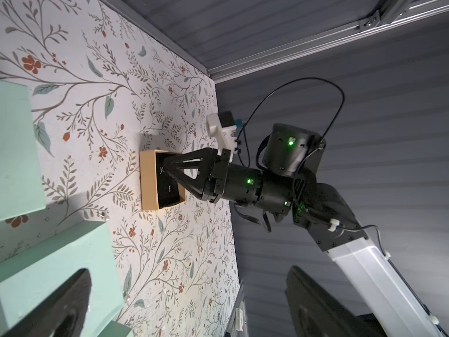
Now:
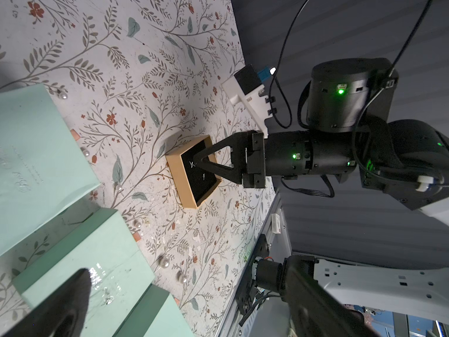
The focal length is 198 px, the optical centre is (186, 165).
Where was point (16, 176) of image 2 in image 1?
hidden
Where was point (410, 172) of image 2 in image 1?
moved
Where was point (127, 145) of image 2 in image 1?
[138, 254]
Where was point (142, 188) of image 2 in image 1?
[142, 295]
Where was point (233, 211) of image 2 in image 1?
[207, 310]
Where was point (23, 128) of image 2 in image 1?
[87, 262]
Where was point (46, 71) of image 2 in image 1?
[98, 198]
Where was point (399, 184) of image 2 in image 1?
moved
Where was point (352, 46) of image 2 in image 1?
hidden
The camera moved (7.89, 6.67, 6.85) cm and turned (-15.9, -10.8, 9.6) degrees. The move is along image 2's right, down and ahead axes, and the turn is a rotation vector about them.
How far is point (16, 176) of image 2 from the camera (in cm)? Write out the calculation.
Same point in image 1: hidden, so can't triangulate
Depth by eye: about 14.3 cm
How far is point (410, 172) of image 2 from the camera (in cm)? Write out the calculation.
Same point in image 1: it moved, so can't triangulate
Depth by eye: about 18.8 cm
